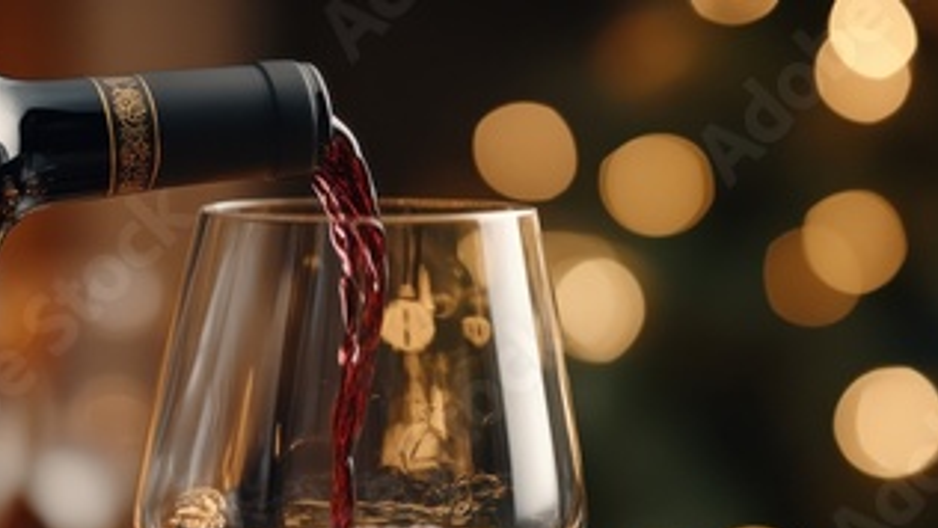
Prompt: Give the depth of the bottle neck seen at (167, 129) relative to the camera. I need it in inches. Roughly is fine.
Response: 29in.

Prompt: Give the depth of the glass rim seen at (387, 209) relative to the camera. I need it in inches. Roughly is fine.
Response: 30in.

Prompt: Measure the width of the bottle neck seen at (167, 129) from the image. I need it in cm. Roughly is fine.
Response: 3cm.

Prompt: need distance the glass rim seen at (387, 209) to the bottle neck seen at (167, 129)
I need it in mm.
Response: 60mm.

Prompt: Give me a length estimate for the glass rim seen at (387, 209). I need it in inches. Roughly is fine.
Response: 3in.

